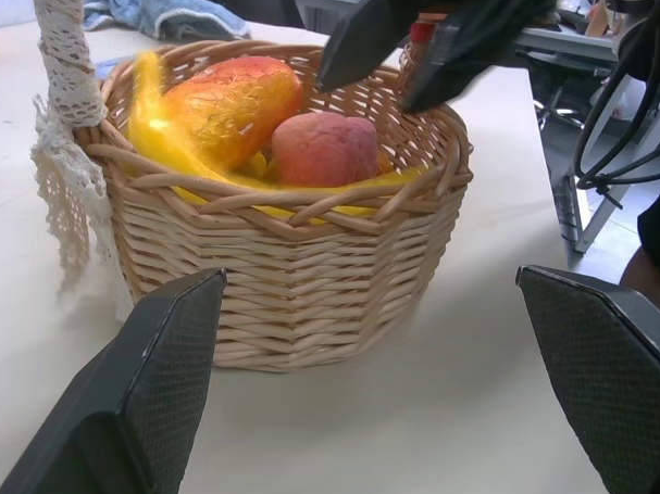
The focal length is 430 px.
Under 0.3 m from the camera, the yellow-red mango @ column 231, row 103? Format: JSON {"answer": true}
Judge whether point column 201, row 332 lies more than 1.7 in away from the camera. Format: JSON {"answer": true}
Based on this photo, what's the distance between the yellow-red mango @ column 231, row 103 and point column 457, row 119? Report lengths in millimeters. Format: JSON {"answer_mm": 116}
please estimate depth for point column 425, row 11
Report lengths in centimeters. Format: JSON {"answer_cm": 19.5}
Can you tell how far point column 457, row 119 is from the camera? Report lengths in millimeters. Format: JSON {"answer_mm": 220}
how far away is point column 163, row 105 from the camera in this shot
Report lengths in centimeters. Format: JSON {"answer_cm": 20.2}
